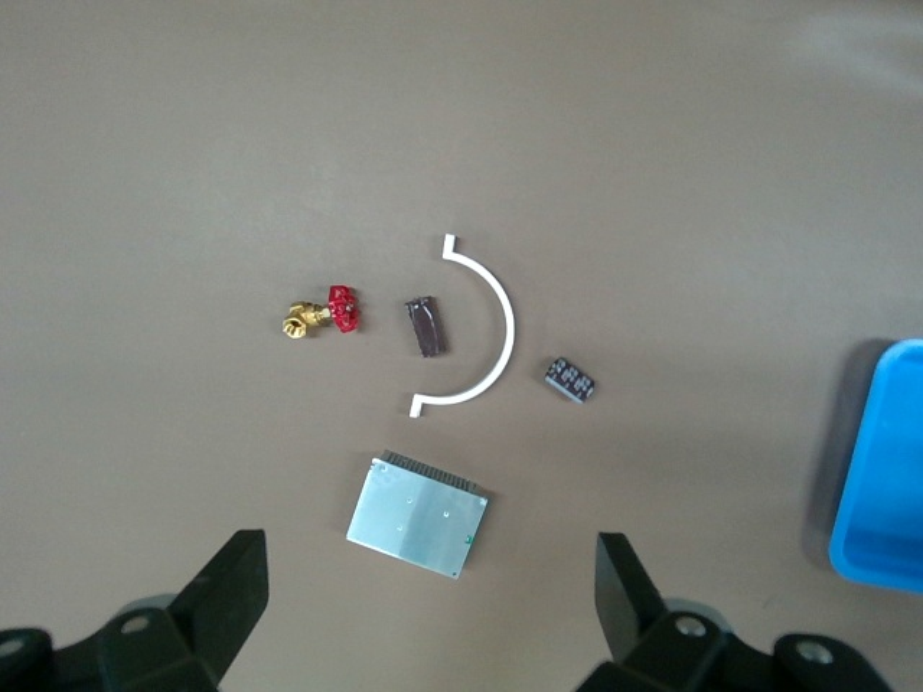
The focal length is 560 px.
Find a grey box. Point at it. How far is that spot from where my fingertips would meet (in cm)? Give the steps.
Where the fingertips would meet: at (431, 563), depth ≈ 16.4 cm
Grey box: at (418, 515), depth ≈ 60.1 cm
Ahead = object depth - fingertip depth = 60.1 - 16.4 = 43.7 cm
Right of the fingertips ≈ -4.0 cm
Down from the fingertips ≈ 11.3 cm
Distance = √(ahead² + right² + down²) = √(43.7² + (-4.0)² + 11.3²) = 45.3 cm
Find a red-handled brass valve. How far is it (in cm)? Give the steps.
Location: (341, 310)
Edges: (288, 315), (357, 306)
Apparent size = √((357 - 288)² + (315 - 306)²) = 70 px
True size ≈ 7.3 cm
Distance = focal length · true size / apparent size = 560 · 7.3 / 70 = 58.4 cm
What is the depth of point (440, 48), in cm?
57.7
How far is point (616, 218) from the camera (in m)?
0.590
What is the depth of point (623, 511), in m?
0.628
